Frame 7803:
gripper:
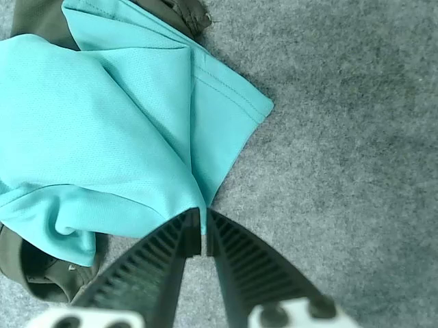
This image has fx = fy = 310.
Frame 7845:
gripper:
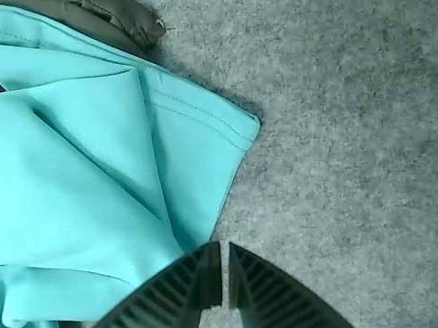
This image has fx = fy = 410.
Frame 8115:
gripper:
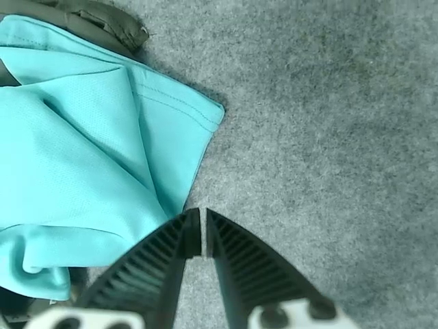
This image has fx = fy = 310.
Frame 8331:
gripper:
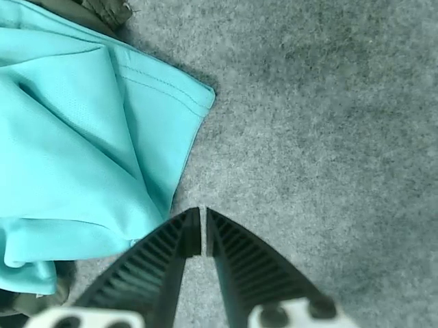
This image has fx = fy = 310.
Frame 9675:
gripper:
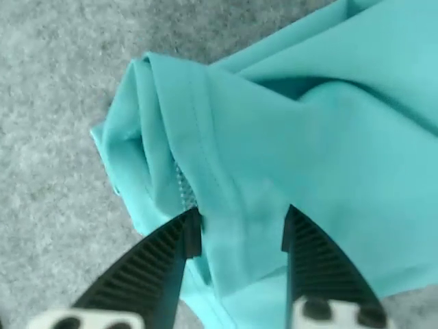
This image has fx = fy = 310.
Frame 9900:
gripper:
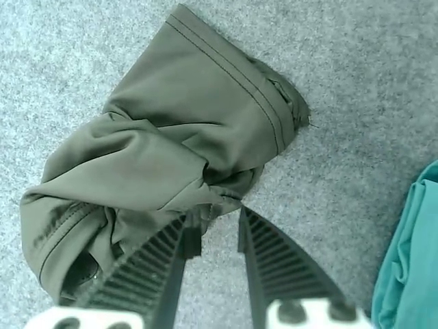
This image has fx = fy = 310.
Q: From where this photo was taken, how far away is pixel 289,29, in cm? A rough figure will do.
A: approximately 23 centimetres
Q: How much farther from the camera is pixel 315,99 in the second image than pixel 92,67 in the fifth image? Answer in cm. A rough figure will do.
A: 5 centimetres
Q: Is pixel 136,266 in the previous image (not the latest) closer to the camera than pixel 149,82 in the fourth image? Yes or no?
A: yes
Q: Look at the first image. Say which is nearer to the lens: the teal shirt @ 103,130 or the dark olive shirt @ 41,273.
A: the teal shirt
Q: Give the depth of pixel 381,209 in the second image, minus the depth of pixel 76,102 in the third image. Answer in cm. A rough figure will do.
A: 3 centimetres
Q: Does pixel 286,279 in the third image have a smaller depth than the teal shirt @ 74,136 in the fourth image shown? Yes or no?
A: yes
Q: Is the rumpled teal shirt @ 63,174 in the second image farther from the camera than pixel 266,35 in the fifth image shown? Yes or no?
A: yes
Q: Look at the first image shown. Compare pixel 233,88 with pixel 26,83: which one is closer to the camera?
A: pixel 26,83
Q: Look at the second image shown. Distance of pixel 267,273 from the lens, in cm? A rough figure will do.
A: approximately 12 centimetres
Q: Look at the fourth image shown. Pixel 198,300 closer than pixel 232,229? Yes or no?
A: no
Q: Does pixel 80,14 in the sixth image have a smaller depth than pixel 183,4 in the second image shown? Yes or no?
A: no
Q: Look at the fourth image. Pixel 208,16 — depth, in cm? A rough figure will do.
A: approximately 16 centimetres
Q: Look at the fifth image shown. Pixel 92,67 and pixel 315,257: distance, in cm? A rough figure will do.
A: approximately 12 centimetres
